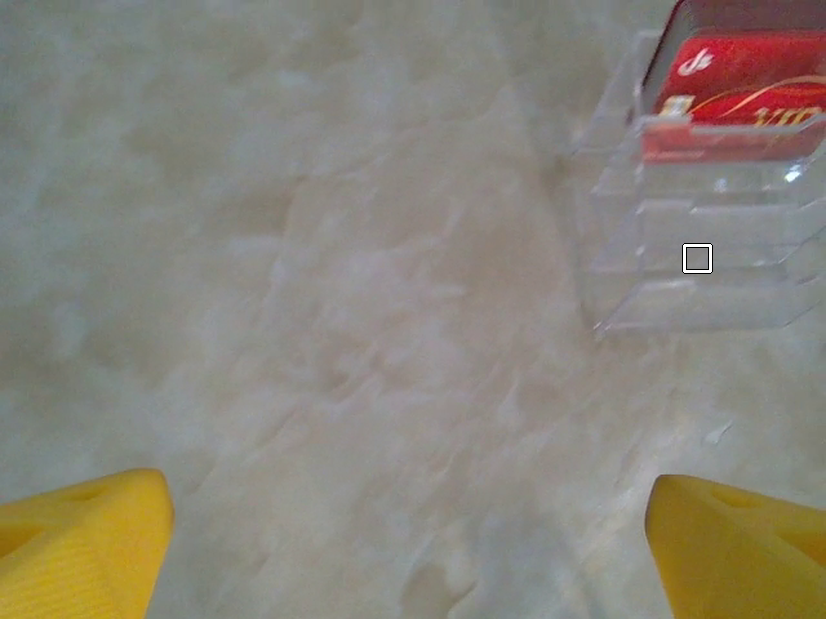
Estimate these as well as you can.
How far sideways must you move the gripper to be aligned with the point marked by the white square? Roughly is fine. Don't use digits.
fifteen centimetres right
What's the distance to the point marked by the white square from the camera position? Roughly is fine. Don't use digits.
twenty-six centimetres
